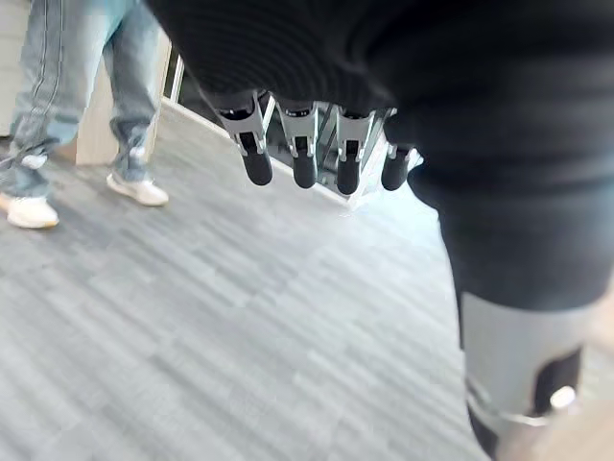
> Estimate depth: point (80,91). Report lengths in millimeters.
The depth is 833 millimeters.
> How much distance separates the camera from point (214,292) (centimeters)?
I'd say 96.8 centimeters.
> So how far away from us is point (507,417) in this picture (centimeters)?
Looks like 8.2 centimeters.
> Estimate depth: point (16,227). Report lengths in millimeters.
The depth is 771 millimeters.
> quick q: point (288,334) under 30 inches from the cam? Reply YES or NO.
NO.
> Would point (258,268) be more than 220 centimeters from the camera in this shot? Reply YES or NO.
NO.
